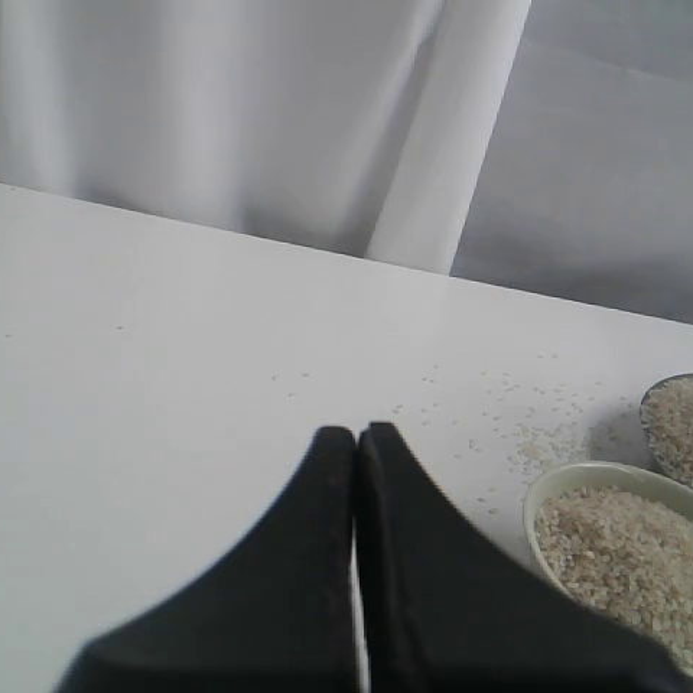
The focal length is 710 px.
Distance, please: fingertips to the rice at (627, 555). 27.7 cm, roughly.
